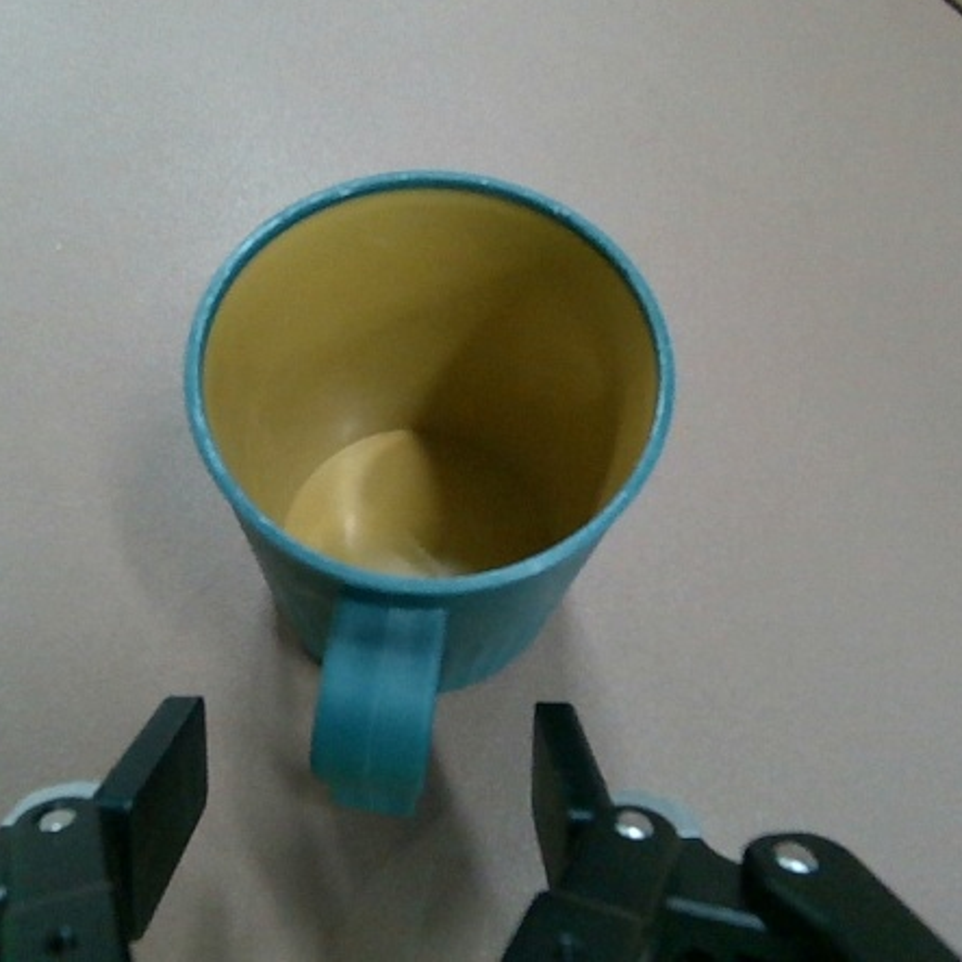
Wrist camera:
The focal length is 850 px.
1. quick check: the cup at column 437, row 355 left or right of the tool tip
right
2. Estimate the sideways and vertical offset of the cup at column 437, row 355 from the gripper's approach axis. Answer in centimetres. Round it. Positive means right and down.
[1, -8]
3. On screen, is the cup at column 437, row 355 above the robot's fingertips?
yes
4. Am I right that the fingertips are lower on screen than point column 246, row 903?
no
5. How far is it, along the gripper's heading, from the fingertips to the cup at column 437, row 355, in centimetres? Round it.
6
